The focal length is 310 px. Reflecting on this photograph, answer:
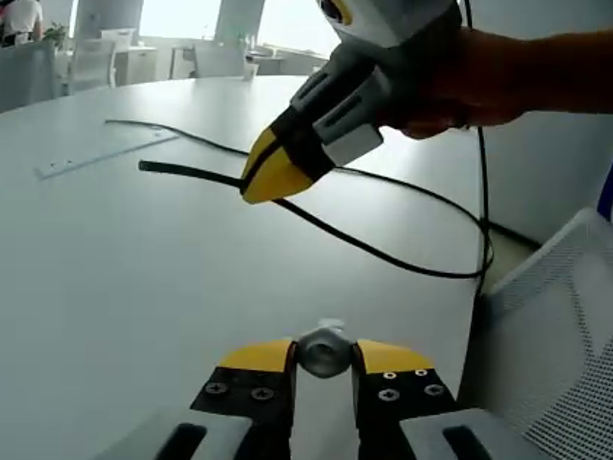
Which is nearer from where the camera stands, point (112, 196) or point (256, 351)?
point (256, 351)

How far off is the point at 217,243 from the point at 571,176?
2.466m

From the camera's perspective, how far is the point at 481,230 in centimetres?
47.5

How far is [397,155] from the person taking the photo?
72.3 cm

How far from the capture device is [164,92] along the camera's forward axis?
885mm

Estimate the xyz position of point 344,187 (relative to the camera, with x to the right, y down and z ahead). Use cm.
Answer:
(6.3, -6.9, 50.2)

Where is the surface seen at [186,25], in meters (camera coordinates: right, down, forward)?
(-1.600, -2.590, 3.108)

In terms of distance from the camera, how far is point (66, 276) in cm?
22.5

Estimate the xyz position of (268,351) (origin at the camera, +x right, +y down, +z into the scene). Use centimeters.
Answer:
(-1.4, 4.3, 10.1)

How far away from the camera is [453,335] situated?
0.266 meters

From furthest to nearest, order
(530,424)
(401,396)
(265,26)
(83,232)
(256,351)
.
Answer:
(265,26)
(83,232)
(530,424)
(256,351)
(401,396)

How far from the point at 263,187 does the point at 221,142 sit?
1.400 ft

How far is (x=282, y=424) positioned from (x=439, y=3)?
184 mm

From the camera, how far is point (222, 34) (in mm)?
2883

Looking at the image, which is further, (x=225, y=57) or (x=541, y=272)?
(x=225, y=57)

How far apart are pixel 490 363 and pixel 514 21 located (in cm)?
239.7

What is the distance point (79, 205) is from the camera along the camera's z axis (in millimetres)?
313

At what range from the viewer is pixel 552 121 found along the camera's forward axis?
5.167 ft

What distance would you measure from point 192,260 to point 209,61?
1.406 metres

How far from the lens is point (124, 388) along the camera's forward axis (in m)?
0.166

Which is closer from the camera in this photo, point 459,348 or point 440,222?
point 459,348

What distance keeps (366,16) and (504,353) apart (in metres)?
0.321

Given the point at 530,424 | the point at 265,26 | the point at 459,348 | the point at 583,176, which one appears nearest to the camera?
the point at 530,424
